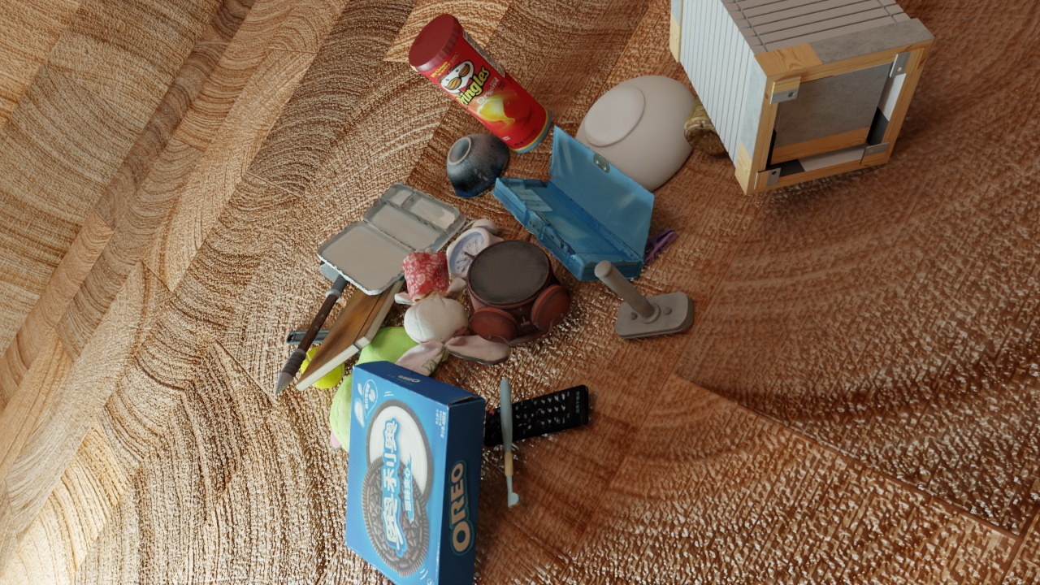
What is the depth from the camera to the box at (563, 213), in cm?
90.2
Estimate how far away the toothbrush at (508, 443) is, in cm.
85.2
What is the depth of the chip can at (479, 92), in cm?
105.1
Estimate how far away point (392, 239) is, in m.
1.11
